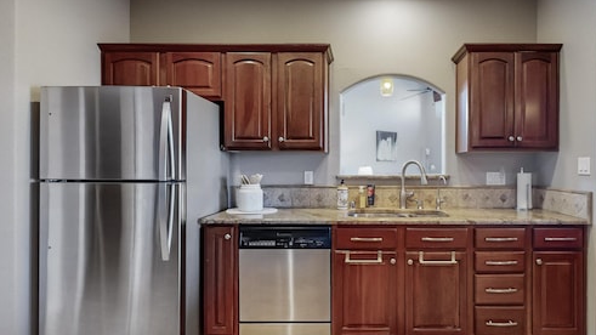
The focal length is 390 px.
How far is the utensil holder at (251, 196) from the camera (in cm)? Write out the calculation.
Opposite edges: (249, 184), (249, 212)
Real size ≈ 21.7 cm
Apparent size = 212 − 184 = 28 px
Distance = focal length × real size ÷ apparent size = 390 × 21.7 ÷ 28 = 302.2 cm
